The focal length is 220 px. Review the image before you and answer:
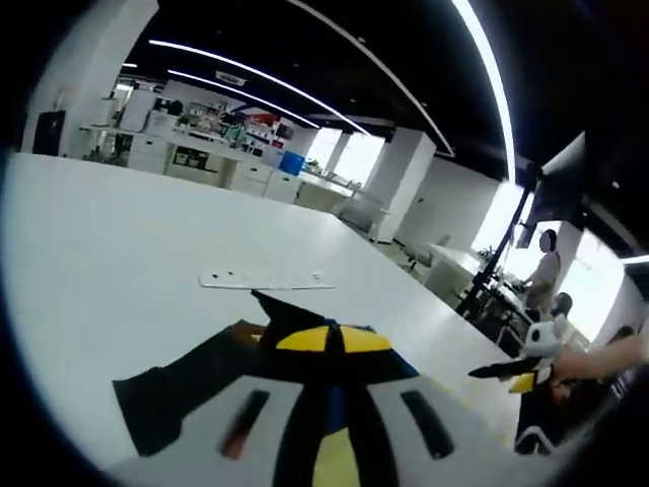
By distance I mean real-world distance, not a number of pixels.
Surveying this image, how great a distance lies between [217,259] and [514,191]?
5292mm

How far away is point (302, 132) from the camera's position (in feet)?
19.078

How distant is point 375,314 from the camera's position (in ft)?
1.479

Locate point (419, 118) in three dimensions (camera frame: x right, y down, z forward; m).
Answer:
(1.686, -2.361, 3.464)

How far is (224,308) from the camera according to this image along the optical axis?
28.0 cm

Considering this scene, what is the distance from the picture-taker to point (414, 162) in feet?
13.362

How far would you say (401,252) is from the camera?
4470mm

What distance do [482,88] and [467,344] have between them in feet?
9.832

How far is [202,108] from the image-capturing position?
4.492 m

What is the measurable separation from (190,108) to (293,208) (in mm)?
6244

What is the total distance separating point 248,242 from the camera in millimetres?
498

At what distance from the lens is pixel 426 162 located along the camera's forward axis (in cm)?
429.3

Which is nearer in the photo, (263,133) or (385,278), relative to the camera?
(385,278)

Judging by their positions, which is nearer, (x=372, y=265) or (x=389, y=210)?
(x=372, y=265)

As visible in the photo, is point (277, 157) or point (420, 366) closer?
point (420, 366)

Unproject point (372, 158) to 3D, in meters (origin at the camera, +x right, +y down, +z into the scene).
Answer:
(1.065, -2.157, 5.416)

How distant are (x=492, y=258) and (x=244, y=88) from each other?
650.3cm
